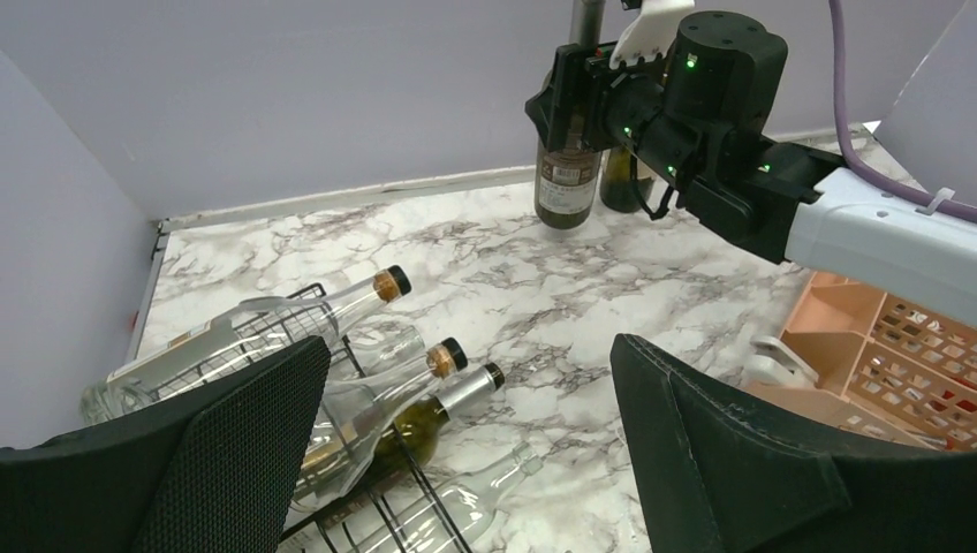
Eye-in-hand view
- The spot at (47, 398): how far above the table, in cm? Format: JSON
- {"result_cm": 4.6}
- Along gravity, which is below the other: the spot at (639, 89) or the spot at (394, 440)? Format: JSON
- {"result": "spot at (394, 440)"}
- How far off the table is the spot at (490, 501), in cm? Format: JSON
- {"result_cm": 1.6}
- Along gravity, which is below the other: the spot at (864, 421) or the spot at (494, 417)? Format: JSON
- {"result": "spot at (494, 417)"}
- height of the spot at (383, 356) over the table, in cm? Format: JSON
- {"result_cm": 2.7}
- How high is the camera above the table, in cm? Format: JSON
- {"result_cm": 52.2}
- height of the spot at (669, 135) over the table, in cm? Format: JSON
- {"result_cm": 28.0}
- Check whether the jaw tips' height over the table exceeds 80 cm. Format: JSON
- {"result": false}
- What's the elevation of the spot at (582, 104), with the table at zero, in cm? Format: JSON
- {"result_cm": 25.0}
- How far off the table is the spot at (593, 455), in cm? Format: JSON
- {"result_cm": 0.0}
